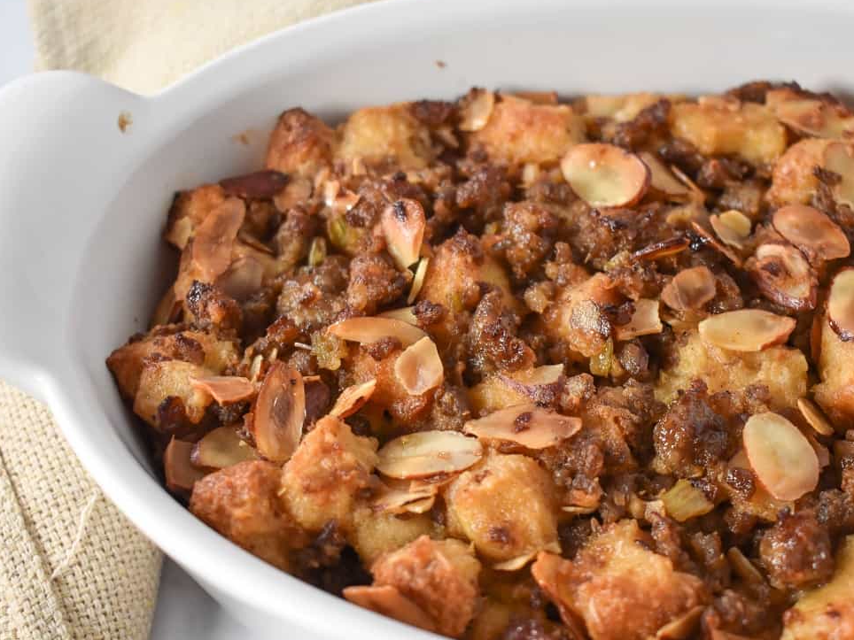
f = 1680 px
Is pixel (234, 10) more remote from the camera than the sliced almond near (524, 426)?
yes
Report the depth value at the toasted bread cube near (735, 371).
About 29.6 centimetres from the camera.
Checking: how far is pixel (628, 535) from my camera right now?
About 27.6 centimetres.
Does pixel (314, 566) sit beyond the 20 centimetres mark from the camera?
yes
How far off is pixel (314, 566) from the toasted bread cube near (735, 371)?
8.1 centimetres or so.
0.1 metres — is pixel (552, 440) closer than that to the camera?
no
